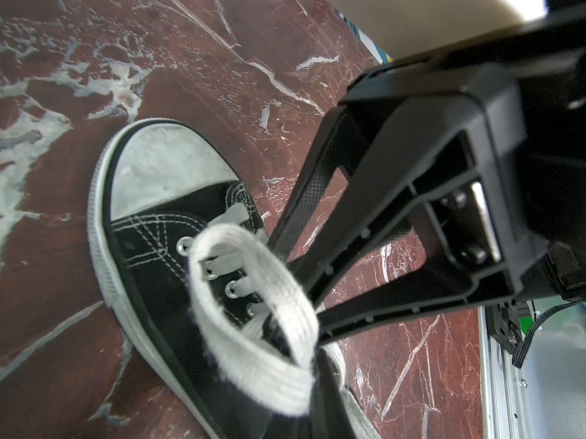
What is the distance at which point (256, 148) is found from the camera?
0.759 ft

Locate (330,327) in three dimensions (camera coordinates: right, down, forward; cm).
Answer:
(1.3, 3.4, 8.2)

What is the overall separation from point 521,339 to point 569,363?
7.91 inches

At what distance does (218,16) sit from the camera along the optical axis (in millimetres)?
275

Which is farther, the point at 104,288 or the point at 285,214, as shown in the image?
the point at 104,288

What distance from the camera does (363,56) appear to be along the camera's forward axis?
45.5 cm

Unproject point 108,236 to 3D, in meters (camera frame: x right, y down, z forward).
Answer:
(-0.089, 0.008, 0.124)

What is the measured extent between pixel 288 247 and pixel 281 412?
0.055 metres

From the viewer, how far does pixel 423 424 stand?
0.210m

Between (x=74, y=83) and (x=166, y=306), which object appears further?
(x=74, y=83)

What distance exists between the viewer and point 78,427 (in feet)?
0.377

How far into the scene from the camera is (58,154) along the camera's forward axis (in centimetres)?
15.1

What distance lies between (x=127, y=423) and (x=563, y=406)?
549mm

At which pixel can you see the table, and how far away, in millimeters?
(51, 95), 161 millimeters

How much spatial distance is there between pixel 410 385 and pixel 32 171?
308mm

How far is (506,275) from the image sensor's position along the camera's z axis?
7.2 centimetres

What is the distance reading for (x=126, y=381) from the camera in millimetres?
128

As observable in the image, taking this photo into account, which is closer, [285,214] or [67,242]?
[285,214]

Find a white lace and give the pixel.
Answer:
(253, 305)
